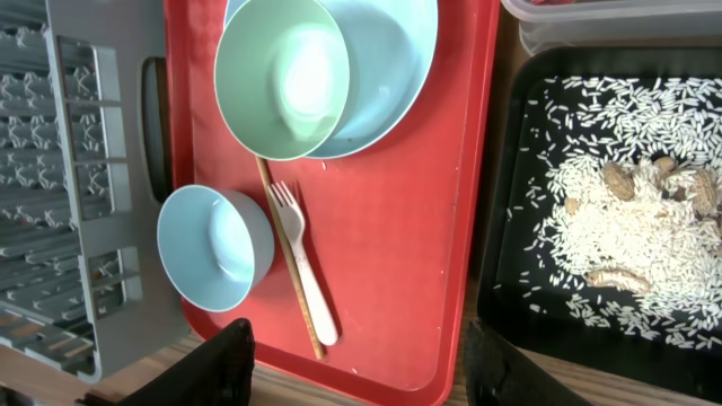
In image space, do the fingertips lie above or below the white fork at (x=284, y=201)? Below.
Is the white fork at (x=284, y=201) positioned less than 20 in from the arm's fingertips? Yep.
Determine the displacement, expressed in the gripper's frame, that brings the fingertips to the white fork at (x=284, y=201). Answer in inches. 2.7 in to the left / 2.7 in down / 9.2 in forward.
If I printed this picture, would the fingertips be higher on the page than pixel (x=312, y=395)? Yep.
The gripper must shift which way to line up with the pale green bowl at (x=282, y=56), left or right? Left.
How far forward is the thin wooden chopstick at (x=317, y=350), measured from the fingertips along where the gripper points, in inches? 7.4 in.
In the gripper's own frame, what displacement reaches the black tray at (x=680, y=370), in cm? 20.0 cm to the right / 11.8 cm down / 9.2 cm forward.
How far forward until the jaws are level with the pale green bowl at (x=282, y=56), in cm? 26.4 cm.
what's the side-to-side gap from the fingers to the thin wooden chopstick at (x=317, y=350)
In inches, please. 1.6 in to the left.
